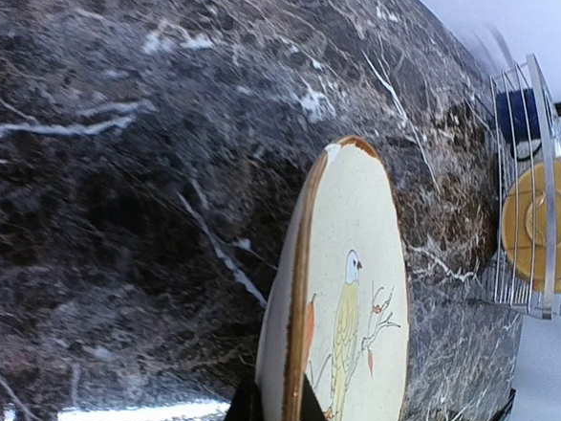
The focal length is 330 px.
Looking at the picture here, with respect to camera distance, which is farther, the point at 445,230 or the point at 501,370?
the point at 501,370

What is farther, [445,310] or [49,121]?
[445,310]

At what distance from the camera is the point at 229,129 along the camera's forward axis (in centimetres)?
18.6

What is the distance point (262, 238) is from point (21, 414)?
17.0 cm

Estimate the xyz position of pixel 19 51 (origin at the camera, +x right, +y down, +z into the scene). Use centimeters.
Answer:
(-13.1, -8.1, 11.5)

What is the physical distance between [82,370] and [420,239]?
29.6 cm

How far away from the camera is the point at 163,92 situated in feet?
0.53

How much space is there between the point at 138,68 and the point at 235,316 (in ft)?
0.49

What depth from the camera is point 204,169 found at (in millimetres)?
175

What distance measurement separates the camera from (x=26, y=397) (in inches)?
4.25

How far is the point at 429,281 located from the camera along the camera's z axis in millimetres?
309

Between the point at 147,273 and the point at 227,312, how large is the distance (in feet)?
0.17

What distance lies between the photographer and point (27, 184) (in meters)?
0.12

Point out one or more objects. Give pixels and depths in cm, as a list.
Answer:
- rack (529, 191): 37.5 cm
- yellow plate (543, 225): 34.8 cm

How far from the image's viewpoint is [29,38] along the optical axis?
0.385ft

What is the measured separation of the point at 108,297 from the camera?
0.14 metres

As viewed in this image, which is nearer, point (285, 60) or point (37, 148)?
point (37, 148)

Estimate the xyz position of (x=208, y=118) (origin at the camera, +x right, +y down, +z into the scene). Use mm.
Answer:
(-40, -52, 178)
